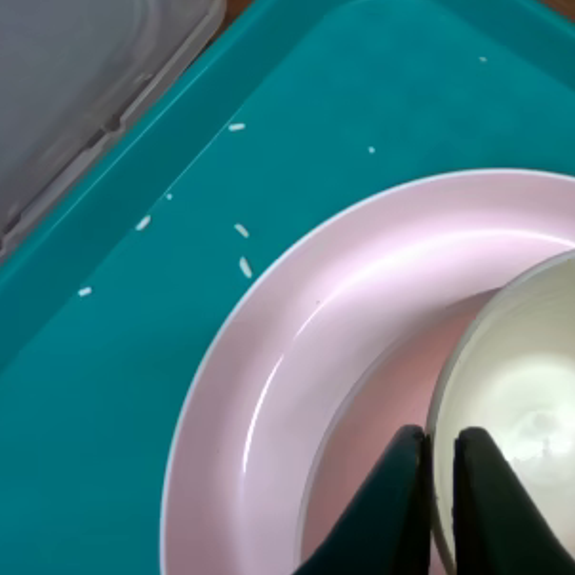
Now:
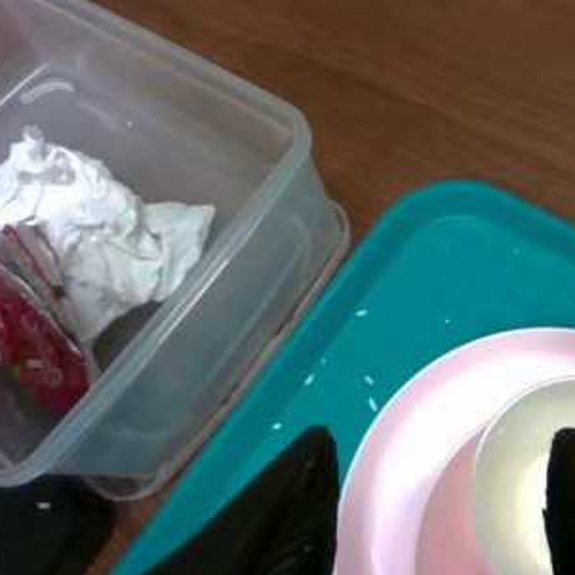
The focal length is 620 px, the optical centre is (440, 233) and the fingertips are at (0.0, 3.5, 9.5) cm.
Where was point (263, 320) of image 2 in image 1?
[70, 121]
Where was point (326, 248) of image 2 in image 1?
[183, 20]
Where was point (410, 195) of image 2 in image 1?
out of view
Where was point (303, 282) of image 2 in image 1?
[141, 69]
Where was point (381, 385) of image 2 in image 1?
[261, 239]
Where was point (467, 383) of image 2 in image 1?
[397, 244]
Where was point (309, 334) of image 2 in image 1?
[144, 151]
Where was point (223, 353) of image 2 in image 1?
[0, 162]
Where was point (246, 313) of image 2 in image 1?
[39, 105]
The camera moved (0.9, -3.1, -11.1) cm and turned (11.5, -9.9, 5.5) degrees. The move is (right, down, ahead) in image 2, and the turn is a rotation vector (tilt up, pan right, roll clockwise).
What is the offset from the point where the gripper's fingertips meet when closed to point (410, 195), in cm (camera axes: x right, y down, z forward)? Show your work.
Same point in image 1: out of view, so can't triangulate
Depth: about 34.6 cm
Right of the camera = (x - centre x) * depth / focal length = (410 - 440) * 34.6 / 620 = -1.7 cm
Down from the camera = (y - centre y) * depth / focal length = (195 - 233) * 34.6 / 620 = -2.1 cm
Offset = (right, down, depth) - fingertips = (-1.7, -2.1, 34.6) - (0.0, 3.5, 9.5) = (-1.7, -5.6, 25.1) cm
Between the fingers? no
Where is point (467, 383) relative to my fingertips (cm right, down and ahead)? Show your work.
Same point in image 1: (397, 244)
Lens distortion: small
With the camera's turn undone = (397, 244) rotated by (-11.5, 9.9, -5.5) degrees = (512, 370)
Shift in x = 512 - 467 = 45 px
Pixels from centre = 512 - 440 = 72 px
Depth = (focal length * move right - pixels from centre * move ahead) / shift = (620 * 0.9 - 72 * (-11.1)) / 45 = (558 - (-799.2)) / 45 = 1357.2 / 45 = 30.2 cm
Right of the camera = (x - centre x) * depth / focal length = (467 - 440) * 30.2 / 620 = 1.3 cm
Down from the camera = (y - centre y) * depth / focal length = (383 - 233) * 30.2 / 620 = 7.3 cm
Offset = (right, down, depth) - fingertips = (1.3, 7.3, 30.2) - (0.0, 3.5, 9.5) = (1.3, 3.8, 20.7) cm
Between the fingers? no
